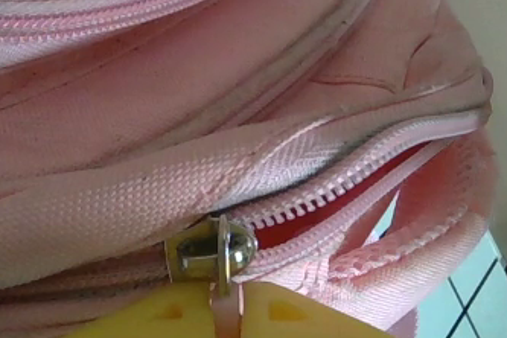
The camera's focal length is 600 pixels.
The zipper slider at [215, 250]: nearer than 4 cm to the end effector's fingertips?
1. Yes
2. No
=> 1. Yes
